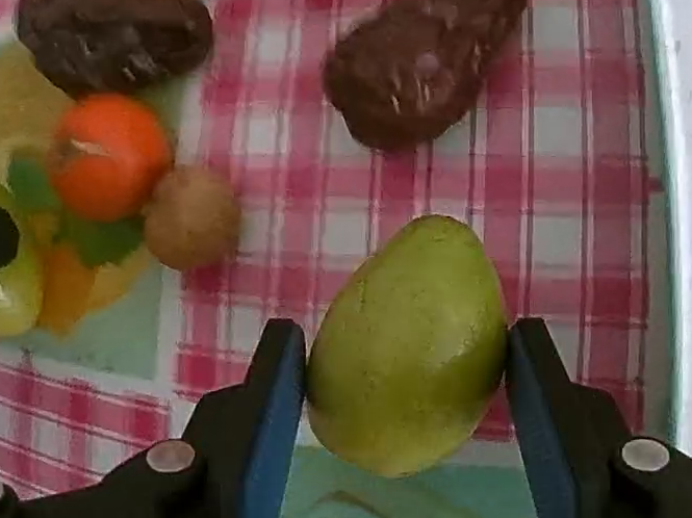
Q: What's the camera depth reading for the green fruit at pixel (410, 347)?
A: 10.4 cm.
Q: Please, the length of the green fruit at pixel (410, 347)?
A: 4.9 cm.
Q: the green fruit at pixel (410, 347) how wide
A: 3.3 cm.
